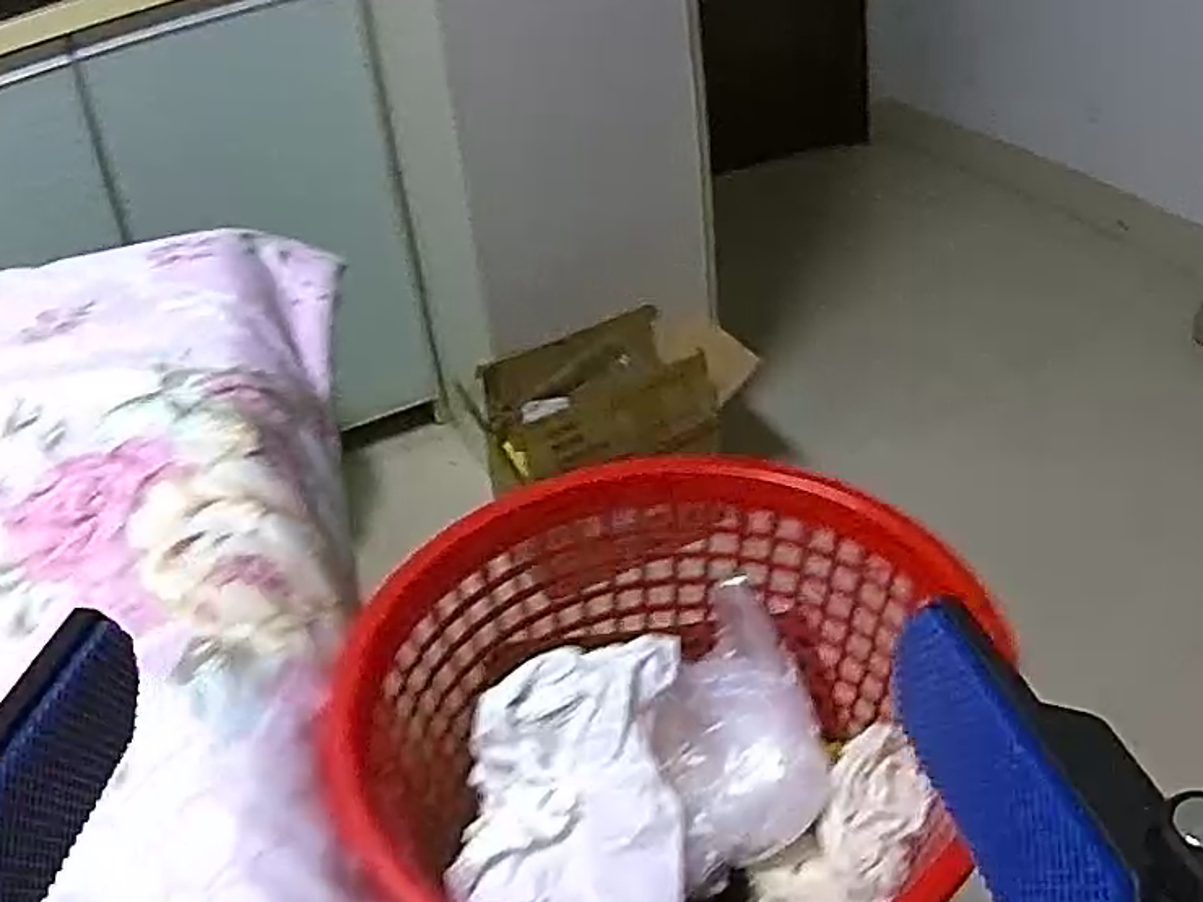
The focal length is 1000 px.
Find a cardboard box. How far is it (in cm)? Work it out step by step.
Position in the image: (610, 392)
Opposite edges: (481, 416), (758, 364)
Size in the image = √((758 − 481)² + (416 − 364)²) = 282 px
True size ≈ 34.3 cm
Depth = focal length × true size ÷ size in the image = 1000 × 34.3 ÷ 282 = 121.6 cm
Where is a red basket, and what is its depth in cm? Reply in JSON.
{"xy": [602, 555], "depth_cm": 36.5}
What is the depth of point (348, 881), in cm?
22.3
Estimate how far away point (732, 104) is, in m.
2.249
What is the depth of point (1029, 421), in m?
1.363
